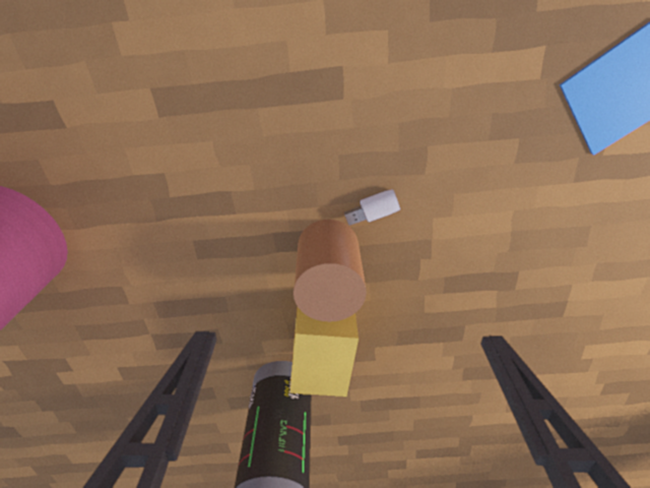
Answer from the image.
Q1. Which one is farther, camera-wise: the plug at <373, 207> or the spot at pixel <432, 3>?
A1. The plug at <373, 207>

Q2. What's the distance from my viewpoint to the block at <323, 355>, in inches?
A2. Approximately 9.9 in

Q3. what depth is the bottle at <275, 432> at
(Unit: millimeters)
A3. Approximately 267 mm

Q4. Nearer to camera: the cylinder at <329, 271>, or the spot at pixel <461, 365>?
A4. The cylinder at <329, 271>

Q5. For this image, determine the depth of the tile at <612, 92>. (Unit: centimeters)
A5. Approximately 21.6 cm

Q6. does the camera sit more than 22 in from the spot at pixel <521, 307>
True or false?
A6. False

